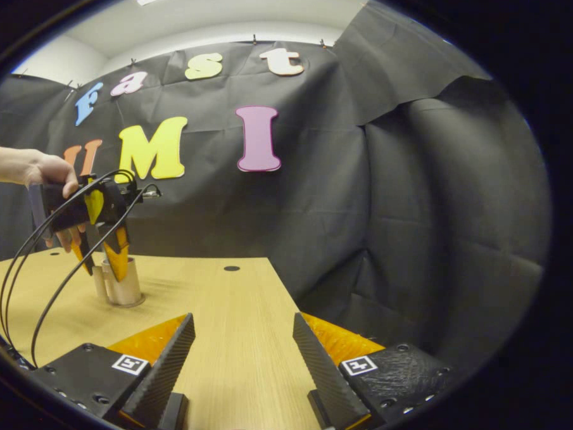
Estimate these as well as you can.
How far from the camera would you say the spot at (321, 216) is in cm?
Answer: 77.1 centimeters
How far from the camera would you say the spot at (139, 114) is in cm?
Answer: 69.6 centimeters
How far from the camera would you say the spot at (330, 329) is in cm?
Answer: 11.4 centimeters
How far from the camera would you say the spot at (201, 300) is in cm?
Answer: 39.7 centimeters
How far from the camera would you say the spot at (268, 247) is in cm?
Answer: 78.5 centimeters
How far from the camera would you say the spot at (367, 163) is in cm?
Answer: 74.7 centimeters
